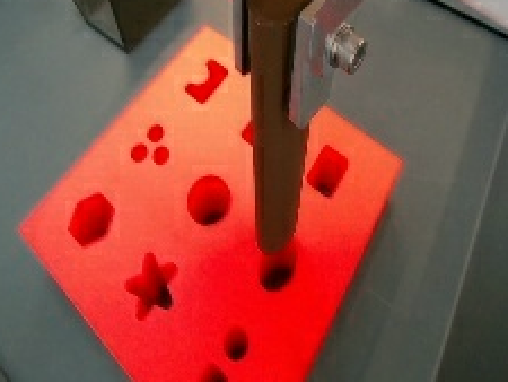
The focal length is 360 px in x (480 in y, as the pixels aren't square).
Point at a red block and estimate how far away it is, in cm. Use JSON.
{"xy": [220, 335], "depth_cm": 24.5}
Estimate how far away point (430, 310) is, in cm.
29.8
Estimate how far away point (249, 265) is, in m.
0.267
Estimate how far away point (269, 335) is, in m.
0.245
